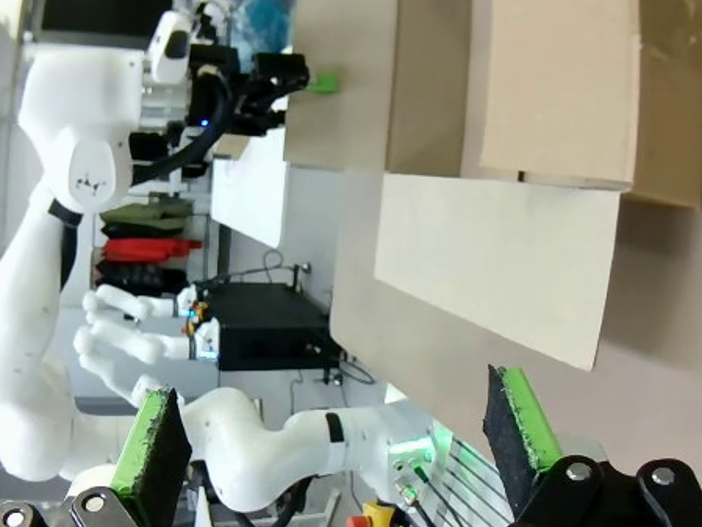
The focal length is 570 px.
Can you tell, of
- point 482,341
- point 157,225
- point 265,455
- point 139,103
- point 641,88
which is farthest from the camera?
point 157,225

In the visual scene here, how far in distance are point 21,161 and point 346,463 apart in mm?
4815

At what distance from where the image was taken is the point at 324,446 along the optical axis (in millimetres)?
867

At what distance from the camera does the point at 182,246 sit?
16.159 ft

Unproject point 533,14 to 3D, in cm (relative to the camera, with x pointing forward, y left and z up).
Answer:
(37.8, -13.7, 18.1)

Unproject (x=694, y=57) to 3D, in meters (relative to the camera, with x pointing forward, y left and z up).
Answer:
(0.352, -0.259, 0.152)

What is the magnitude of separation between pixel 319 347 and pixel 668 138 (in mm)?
2488

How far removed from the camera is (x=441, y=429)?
90.5 cm

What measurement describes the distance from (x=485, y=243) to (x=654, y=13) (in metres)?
0.233

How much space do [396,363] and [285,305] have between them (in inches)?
86.47

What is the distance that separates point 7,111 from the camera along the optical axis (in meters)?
4.329

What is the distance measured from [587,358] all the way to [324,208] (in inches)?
115.86

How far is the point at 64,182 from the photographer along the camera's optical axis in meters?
0.536

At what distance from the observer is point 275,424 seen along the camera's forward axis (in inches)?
154.26

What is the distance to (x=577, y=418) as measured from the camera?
49.8 centimetres

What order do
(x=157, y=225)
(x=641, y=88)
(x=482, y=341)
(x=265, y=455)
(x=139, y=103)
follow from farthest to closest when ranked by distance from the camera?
1. (x=157, y=225)
2. (x=265, y=455)
3. (x=482, y=341)
4. (x=139, y=103)
5. (x=641, y=88)

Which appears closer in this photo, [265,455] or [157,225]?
[265,455]

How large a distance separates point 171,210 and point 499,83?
16.197 feet

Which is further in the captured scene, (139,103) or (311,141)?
(311,141)

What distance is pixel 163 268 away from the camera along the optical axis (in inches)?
190.46

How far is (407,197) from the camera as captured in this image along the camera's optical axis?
1.969ft

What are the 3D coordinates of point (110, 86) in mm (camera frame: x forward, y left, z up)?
(523, 242, 180)

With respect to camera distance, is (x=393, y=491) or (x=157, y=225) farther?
(x=157, y=225)
